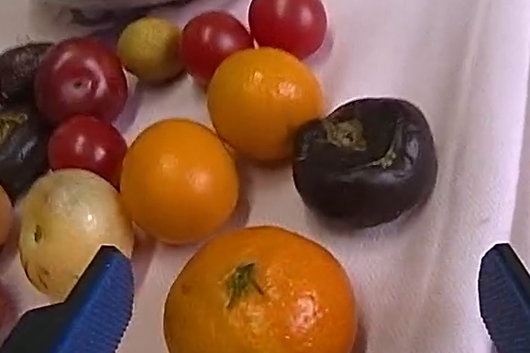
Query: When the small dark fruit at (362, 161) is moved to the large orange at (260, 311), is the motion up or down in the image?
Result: down
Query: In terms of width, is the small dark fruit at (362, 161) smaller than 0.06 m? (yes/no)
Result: yes
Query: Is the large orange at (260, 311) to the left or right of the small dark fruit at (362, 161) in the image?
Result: left
